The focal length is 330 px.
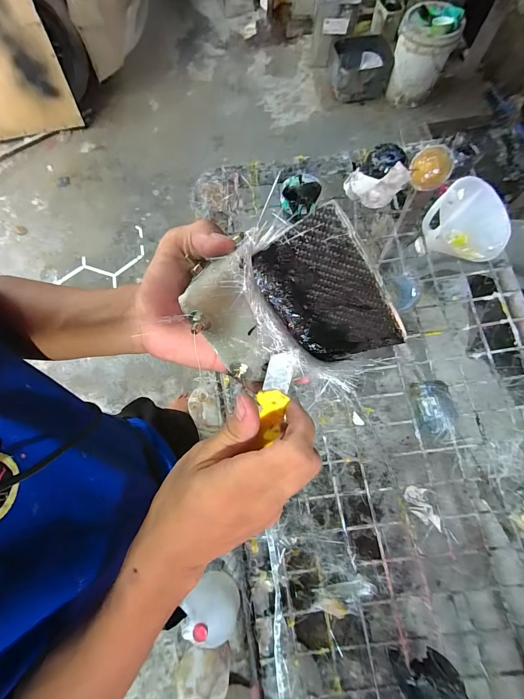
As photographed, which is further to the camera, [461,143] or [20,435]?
[461,143]

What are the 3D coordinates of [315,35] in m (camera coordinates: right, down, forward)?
(0.281, -1.744, 2.079)

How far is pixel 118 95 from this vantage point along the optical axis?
6.456 ft

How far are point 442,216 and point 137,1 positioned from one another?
213.0 cm

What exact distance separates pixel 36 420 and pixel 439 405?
1.931 ft

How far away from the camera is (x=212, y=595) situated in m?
0.94

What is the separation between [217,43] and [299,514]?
2.80 meters

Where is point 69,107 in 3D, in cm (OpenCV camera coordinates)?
(-103.9, -126.6, 181.5)

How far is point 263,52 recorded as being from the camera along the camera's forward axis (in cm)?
216.4

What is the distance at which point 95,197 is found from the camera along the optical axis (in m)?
1.82

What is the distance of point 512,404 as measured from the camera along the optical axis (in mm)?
635

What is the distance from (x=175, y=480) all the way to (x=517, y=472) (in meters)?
0.64

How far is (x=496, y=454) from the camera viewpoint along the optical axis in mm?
603

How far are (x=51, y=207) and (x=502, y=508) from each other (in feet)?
7.13

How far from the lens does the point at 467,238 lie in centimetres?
71.7

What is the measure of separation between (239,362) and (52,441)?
0.18 metres

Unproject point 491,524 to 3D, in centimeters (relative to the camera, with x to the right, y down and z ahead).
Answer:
(38.1, 30.1, 56.2)

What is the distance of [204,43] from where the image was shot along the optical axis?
7.274 ft

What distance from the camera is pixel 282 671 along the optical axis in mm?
456

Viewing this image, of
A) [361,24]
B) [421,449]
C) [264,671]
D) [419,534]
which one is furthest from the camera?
[361,24]

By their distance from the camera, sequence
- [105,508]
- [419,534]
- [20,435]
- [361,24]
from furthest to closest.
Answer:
[361,24]
[419,534]
[105,508]
[20,435]

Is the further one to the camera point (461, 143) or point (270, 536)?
point (461, 143)

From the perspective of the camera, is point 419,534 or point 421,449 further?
point 421,449
